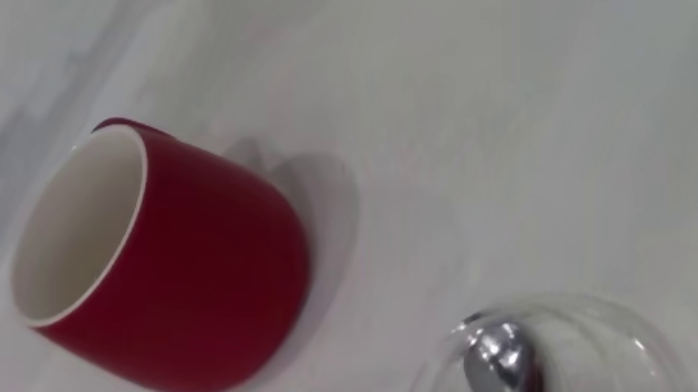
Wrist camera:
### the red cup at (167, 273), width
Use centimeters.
Roughly 10.9 centimeters.

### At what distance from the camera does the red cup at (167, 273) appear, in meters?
Roughly 0.314 meters.

